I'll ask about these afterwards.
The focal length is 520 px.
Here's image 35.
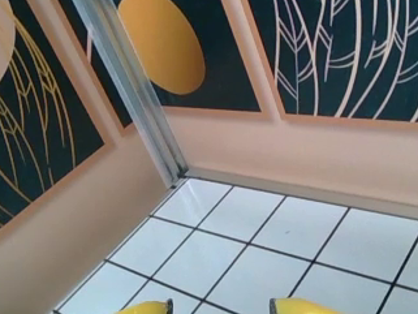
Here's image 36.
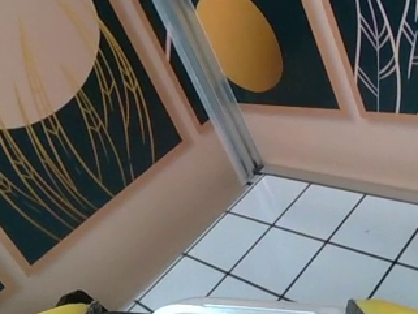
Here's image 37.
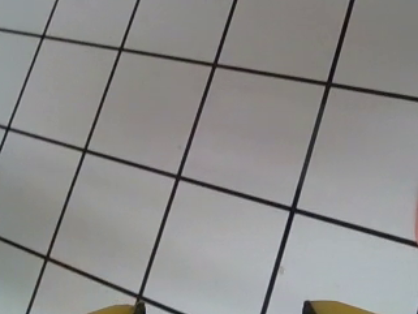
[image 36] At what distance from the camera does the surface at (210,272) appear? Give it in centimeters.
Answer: Around 72.9 centimetres
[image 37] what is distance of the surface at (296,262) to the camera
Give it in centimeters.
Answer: Around 37.2 centimetres
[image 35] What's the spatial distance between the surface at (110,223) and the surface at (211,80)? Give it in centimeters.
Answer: Around 29.6 centimetres
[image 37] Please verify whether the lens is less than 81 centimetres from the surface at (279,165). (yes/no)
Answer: Yes
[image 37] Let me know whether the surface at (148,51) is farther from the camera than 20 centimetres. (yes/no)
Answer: Yes
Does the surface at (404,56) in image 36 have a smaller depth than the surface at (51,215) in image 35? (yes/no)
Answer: Yes
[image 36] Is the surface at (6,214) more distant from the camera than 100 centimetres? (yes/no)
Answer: No
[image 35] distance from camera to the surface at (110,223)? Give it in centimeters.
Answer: Around 85.5 centimetres
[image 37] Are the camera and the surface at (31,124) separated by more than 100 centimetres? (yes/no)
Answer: No
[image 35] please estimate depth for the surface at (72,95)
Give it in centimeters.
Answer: Around 79.3 centimetres
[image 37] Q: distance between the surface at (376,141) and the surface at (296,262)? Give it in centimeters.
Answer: Around 10.5 centimetres
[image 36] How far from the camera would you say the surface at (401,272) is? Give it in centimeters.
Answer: Around 58.7 centimetres
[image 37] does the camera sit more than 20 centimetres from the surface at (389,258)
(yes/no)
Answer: Yes
